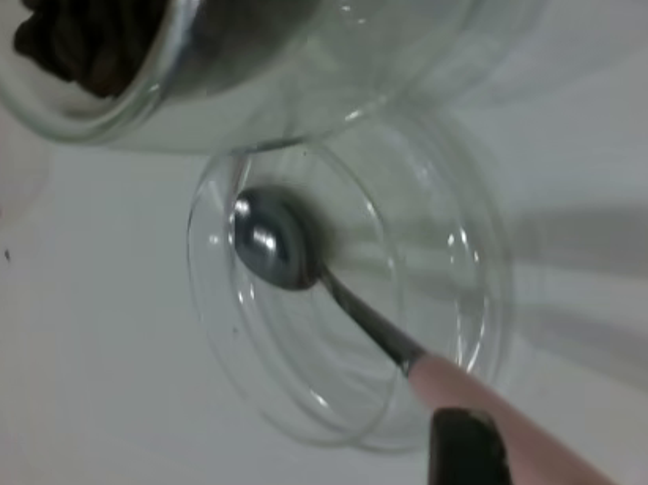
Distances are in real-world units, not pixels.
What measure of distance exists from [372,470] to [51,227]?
0.547 ft

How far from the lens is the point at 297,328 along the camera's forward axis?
0.26m

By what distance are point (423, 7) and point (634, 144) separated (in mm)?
56

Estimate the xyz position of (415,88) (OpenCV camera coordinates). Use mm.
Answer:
(20, -34, 213)

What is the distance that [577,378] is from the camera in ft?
0.65

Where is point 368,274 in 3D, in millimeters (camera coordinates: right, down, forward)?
(11, 8, 237)

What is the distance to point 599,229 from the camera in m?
0.19

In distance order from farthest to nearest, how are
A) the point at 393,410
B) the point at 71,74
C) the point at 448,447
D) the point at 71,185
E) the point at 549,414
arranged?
the point at 71,185, the point at 393,410, the point at 549,414, the point at 71,74, the point at 448,447

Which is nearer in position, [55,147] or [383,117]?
[383,117]

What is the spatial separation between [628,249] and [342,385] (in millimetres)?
95

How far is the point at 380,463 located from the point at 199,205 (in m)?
0.09

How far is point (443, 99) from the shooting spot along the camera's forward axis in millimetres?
207

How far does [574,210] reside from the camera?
0.623 feet

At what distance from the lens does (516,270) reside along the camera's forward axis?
203 millimetres

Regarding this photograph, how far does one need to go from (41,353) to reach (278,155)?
0.600ft

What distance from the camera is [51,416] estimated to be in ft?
1.29

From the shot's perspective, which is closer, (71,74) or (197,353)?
(71,74)

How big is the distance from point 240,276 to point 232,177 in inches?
1.16

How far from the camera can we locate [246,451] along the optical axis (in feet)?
0.96

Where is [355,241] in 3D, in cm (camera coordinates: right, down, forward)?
(0.8, 0.0, 23.7)

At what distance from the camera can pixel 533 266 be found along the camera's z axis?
0.20 metres

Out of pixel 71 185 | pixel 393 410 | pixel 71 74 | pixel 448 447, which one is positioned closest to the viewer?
pixel 448 447

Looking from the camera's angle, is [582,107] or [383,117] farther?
[383,117]
